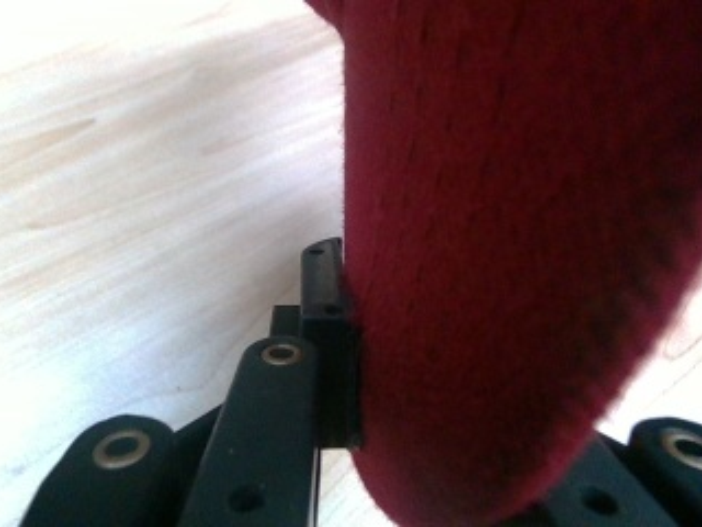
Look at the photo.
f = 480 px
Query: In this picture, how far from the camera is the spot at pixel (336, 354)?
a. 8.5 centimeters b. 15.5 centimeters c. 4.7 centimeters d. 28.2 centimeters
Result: a. 8.5 centimeters
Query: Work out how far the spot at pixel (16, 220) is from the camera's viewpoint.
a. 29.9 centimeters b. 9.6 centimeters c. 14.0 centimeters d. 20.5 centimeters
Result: d. 20.5 centimeters
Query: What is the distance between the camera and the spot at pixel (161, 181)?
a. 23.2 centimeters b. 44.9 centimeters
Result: a. 23.2 centimeters
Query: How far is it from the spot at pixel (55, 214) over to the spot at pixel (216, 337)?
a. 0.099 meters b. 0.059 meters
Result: a. 0.099 meters
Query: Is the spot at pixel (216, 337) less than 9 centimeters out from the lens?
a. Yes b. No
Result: b. No
